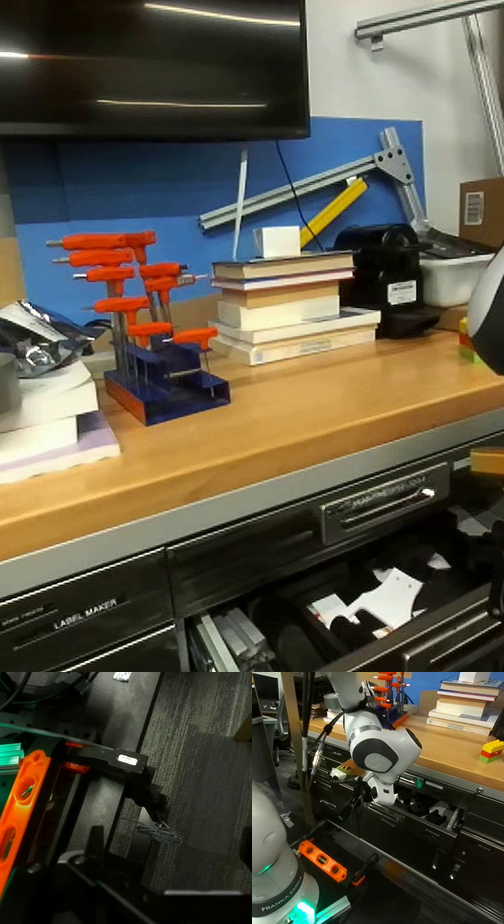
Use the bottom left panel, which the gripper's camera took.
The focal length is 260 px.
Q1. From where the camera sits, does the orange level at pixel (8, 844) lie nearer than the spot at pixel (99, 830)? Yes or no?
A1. No

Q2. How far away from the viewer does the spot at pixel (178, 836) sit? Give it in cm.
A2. It's roughly 67.1 cm from the lens.

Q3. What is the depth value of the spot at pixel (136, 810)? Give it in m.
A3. Depth: 1.037 m.

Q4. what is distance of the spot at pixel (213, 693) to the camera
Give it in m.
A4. 1.072 m from the camera.

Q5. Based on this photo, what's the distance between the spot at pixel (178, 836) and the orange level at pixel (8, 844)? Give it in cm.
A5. About 50.3 cm, straight-line.

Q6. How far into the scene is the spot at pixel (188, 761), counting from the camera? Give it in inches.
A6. The depth is 39.8 in.

